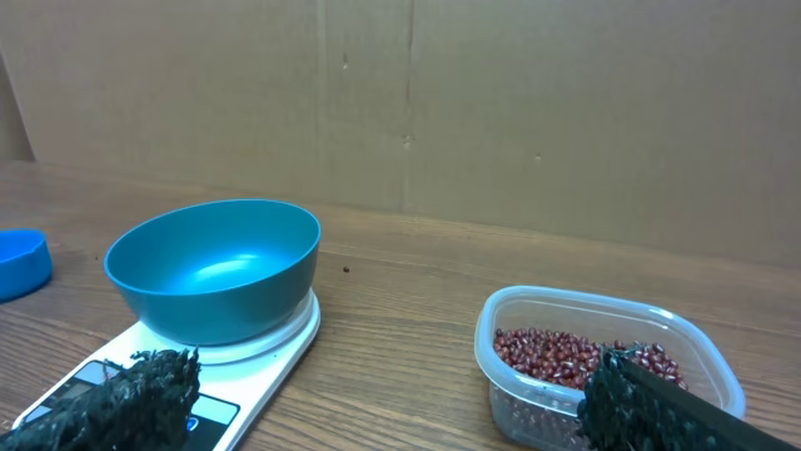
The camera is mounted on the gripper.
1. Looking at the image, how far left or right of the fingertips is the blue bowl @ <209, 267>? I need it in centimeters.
left 18.6
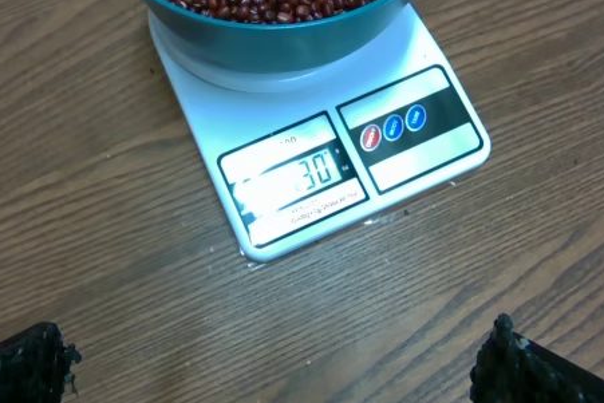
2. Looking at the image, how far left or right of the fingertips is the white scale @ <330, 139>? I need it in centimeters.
right 2.8
